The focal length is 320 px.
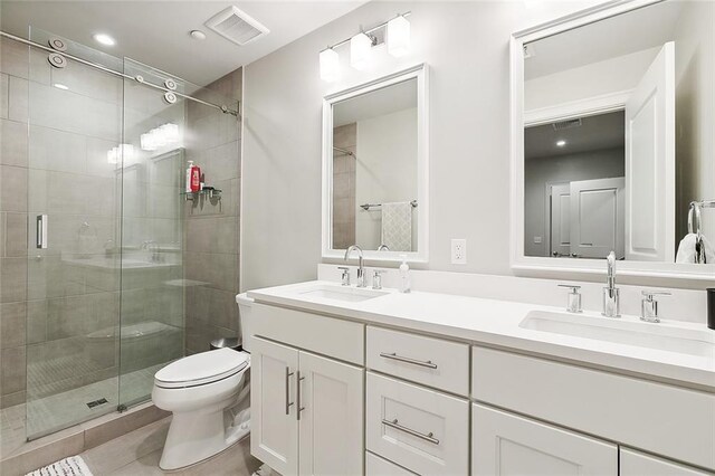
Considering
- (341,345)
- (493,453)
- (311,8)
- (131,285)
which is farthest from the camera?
(131,285)

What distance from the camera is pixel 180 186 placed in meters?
2.46

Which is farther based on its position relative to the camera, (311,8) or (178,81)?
(178,81)

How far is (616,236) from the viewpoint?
1170mm

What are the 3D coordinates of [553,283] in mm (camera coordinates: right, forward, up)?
(757, 1242, -175)

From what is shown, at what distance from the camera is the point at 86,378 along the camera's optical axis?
207 centimetres

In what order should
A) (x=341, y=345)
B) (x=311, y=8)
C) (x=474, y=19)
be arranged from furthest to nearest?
(x=311, y=8) > (x=474, y=19) > (x=341, y=345)

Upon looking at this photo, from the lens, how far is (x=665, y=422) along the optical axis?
0.69 metres

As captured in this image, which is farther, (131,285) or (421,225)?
(131,285)

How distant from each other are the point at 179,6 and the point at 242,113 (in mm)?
780

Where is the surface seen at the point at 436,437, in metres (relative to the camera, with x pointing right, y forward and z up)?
(0.24, 0.98, -0.61)

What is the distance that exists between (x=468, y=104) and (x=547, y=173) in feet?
1.54

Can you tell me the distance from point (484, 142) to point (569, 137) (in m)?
0.31

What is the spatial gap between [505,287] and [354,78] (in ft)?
4.55

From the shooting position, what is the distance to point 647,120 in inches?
44.0

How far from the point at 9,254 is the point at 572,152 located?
10.4ft

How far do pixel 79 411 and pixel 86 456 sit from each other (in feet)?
0.95

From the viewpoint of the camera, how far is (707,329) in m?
0.95

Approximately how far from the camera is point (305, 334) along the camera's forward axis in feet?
4.26

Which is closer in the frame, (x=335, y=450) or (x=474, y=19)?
(x=335, y=450)

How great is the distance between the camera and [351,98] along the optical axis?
6.14 ft

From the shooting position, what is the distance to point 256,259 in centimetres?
240

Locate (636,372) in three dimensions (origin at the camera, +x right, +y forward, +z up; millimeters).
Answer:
(626, 723, -303)
